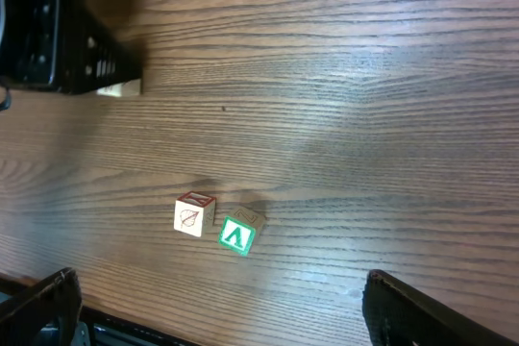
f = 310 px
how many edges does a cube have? twelve edges
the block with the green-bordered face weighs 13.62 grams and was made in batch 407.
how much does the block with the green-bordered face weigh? it weighs 13.62 grams.
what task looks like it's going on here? it looks like a gripper is being used to handle small toy blocks on a table.
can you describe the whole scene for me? a couple of small wooden toy blocks sit close together on a brown wood-grain surface, one with red markings and one with a green-bordered face. a blurry black object is in the top left corner with another pale block partly hidden by it. dark gripper parts poke in along the bottom edge.
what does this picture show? it shows a wood-grain tabletop with a few little wooden blocks on it, seen from above with dark gripper parts at the edges.
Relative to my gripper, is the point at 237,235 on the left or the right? right
